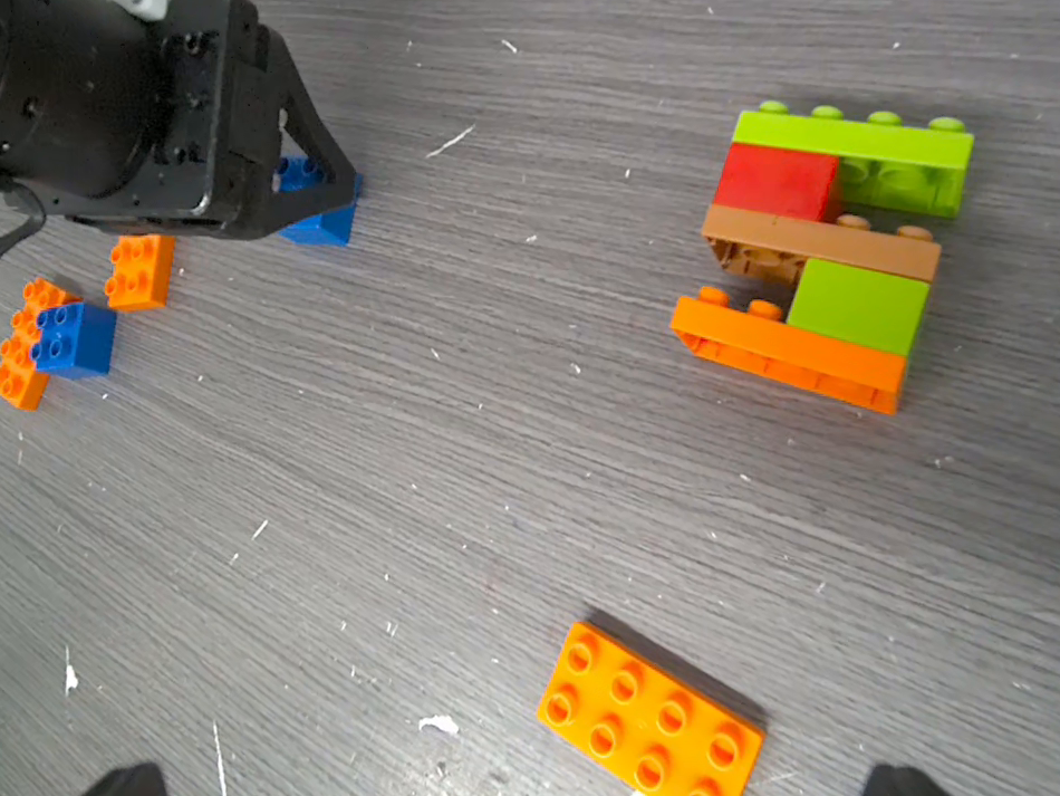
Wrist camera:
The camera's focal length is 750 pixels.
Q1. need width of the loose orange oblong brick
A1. 0.034m

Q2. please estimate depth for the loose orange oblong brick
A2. 0.226m

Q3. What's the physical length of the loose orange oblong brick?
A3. 0.064m

